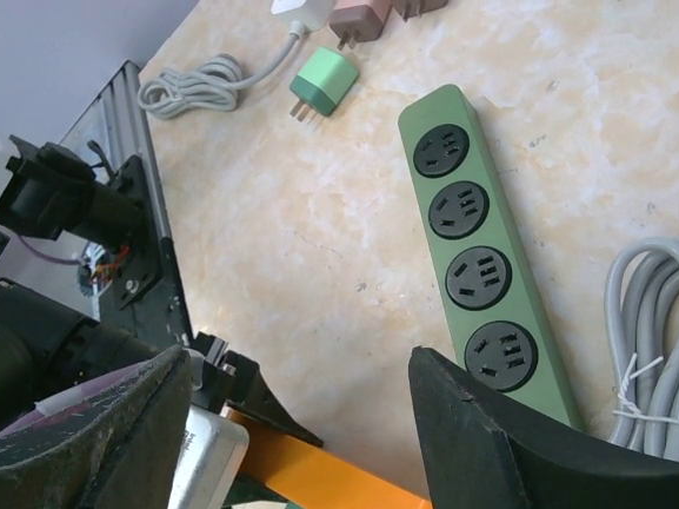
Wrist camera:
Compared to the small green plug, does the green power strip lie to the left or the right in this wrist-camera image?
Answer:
Right.
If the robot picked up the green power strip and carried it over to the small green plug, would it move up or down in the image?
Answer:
Up.
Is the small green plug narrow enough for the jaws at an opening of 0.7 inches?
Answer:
No.
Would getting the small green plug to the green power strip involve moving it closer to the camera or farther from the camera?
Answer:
Closer.
